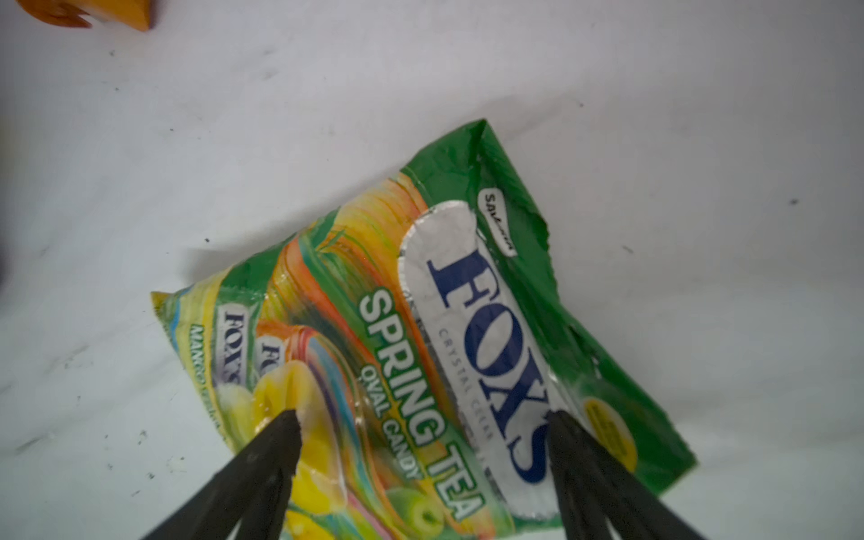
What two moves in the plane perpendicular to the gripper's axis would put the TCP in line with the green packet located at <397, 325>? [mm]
8 mm to the left; 31 mm up
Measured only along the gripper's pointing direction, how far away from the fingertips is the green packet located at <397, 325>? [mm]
9 mm
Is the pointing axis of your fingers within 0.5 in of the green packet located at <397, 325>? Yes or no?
No
